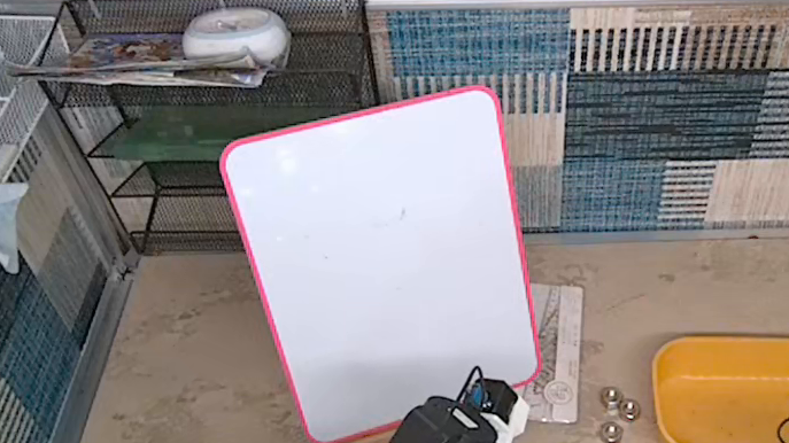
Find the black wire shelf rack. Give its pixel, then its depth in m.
(156, 155), 0.939 m
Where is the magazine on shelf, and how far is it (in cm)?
(134, 60), 93.2 cm
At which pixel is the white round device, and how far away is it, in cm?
(210, 38), 90.6 cm
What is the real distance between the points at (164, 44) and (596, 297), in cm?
60.1
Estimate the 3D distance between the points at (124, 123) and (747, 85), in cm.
77.1
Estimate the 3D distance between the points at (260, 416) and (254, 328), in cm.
19.7
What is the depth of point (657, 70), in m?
1.071
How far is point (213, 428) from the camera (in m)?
1.043
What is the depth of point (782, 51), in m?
1.057
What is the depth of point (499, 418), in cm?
69.0
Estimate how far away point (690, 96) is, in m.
1.103
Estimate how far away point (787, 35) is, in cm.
103.8
